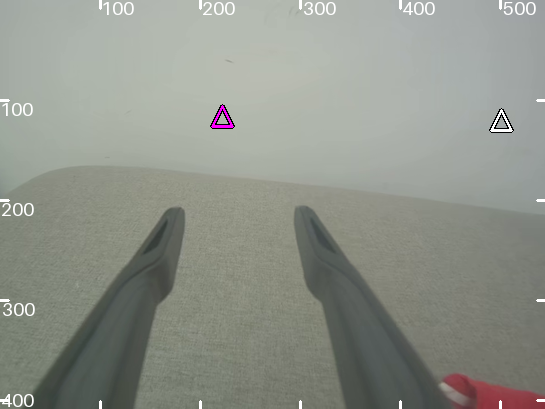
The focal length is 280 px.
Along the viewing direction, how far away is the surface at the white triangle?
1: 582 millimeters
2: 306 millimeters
1
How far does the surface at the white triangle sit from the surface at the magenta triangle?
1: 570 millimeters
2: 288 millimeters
1
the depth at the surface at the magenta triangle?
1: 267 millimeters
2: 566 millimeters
2
